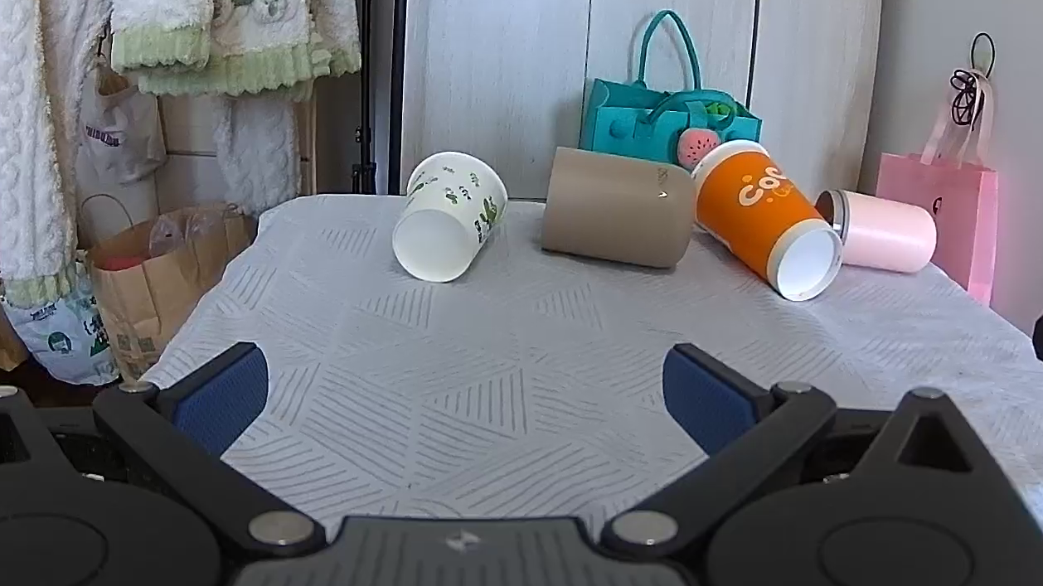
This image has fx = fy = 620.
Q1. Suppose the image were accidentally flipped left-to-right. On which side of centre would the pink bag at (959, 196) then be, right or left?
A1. left

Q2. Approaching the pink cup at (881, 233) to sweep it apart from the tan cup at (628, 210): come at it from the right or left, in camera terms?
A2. left

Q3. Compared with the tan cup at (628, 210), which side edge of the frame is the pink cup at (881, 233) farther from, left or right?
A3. left

